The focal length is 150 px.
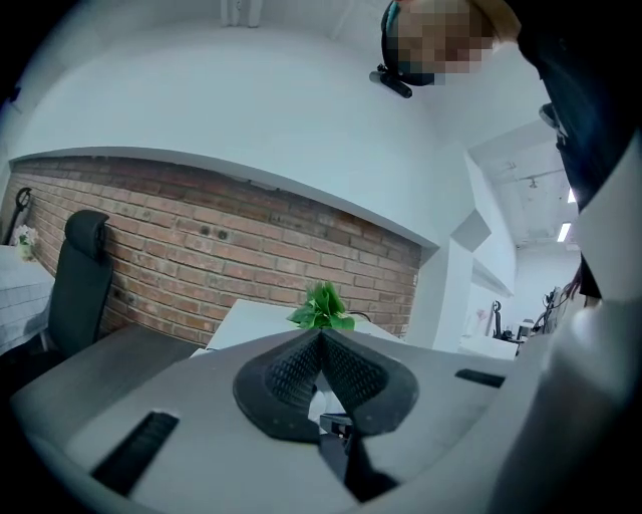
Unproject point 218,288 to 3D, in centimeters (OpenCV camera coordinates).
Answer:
(-38.2, 12.3, 49.3)

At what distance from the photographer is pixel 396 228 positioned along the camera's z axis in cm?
67.4

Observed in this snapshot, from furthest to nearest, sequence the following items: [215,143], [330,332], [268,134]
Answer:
1. [268,134]
2. [215,143]
3. [330,332]

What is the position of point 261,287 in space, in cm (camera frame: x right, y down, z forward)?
(-22.8, 12.3, 54.9)

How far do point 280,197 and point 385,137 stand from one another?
0.639m

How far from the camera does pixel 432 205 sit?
2.451ft

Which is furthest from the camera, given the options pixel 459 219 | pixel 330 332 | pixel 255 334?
pixel 459 219

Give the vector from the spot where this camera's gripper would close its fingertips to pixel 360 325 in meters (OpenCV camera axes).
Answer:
(0.112, 0.159, 0.315)

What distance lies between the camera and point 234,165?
16.43 inches

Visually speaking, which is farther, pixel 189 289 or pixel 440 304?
pixel 440 304

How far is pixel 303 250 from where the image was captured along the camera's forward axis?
0.612 metres

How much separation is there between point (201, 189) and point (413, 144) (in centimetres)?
116.7

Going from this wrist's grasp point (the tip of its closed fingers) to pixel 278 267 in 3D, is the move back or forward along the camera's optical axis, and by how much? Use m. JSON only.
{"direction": "forward", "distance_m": 0.465}

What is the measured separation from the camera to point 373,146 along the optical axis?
0.603 meters

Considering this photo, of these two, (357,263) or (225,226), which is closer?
(225,226)

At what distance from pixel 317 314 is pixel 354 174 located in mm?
532

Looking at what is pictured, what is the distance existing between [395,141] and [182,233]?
1108mm

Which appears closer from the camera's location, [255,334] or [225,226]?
[255,334]

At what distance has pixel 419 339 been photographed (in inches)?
28.55

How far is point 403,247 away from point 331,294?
0.699m

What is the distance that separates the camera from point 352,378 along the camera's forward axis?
7.1cm

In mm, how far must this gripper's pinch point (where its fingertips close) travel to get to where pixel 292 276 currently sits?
499

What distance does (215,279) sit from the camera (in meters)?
0.491

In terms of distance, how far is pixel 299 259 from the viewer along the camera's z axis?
0.606 metres

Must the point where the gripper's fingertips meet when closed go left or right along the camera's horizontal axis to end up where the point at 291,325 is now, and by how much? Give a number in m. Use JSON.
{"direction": "left", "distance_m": 0.076}

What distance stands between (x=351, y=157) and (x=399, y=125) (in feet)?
1.820

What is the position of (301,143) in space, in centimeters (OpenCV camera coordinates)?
(-7.2, -41.7, 48.2)
